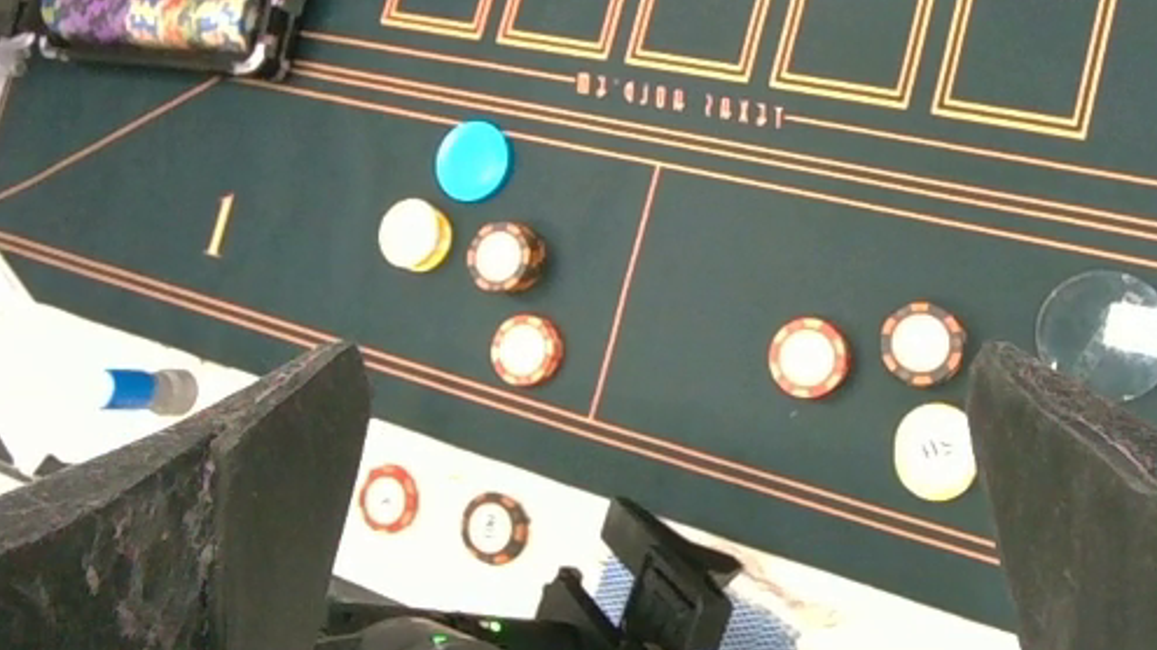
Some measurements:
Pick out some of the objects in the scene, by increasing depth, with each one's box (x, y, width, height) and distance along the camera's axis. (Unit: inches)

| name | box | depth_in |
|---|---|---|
| yellow poker chip | [893, 402, 84, 101] | 19.3 |
| red poker chip | [769, 316, 82, 84] | 20.5 |
| black poker chip | [463, 491, 68, 75] | 22.6 |
| red poker chip | [358, 465, 63, 68] | 23.7 |
| yellow poker chip | [379, 199, 74, 75] | 24.2 |
| blue round chip | [435, 122, 77, 81] | 24.4 |

